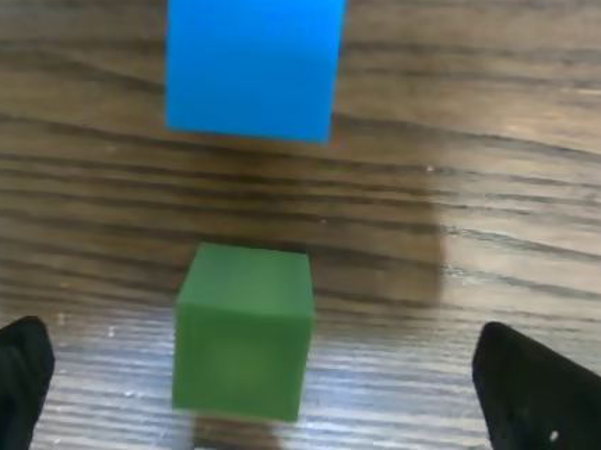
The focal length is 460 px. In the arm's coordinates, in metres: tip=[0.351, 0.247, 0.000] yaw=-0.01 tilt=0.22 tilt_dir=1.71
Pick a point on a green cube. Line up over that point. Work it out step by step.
Green cube: pixel (243, 331)
Where the gripper would land: (260, 343)
Offset right in the picture ≈ -0.003 m
Offset up in the picture ≈ 0.009 m
Picture right, in the arm's axes = (cos(yaw), sin(yaw)) = (cos(-0.01), sin(-0.01)) = (1.000, -0.010)
Picture up, in the arm's axes = (-sin(yaw), cos(yaw)) = (0.010, 1.000)
Move = offset right × picture right + offset up × picture up = -0.003 × (1.000, -0.010) + 0.009 × (0.010, 1.000) = (-0.003, 0.009) m
New position = tip + move = (0.351, 0.247) + (-0.003, 0.009) = (0.348, 0.256) m
Distance to move = √((-0.003)² + 0.009²) = 0.009 m
Lined up before moving (within 0.02 m)? 0.009 < 0.02, so yes
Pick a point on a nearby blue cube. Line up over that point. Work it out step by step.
Nearby blue cube: pixel (255, 44)
Where the gripper would land: (260, 343)
Offset right in the picture ≈ -0.002 m
Offset up in the picture ≈ 0.061 m
Picture right, in the arm's axes = (cos(yaw), sin(yaw)) = (cos(-0.01), sin(-0.01)) = (1.000, -0.010)
Picture up, in the arm's axes = (-sin(yaw), cos(yaw)) = (0.010, 1.000)
Move = offset right × picture right + offset up × picture up = -0.002 × (1.000, -0.010) + 0.061 × (0.010, 1.000) = (-0.001, 0.061) m
New position = tip + move = (0.351, 0.247) + (-0.001, 0.061) = (0.350, 0.308) m
Distance to move = √((-0.001)² + 0.061²) = 0.061 m
Lined up before moving (within 0.02 m)? 0.061 ≥ 0.02, so no
